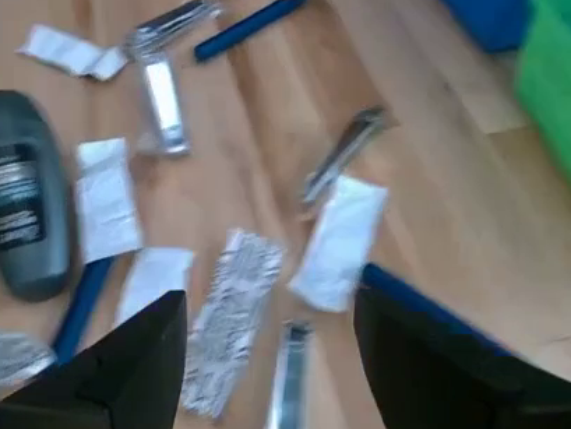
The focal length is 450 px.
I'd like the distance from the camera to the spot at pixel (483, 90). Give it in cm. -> approximately 30 cm
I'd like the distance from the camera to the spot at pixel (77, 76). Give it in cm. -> approximately 30 cm
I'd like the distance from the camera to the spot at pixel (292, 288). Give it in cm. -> approximately 22 cm
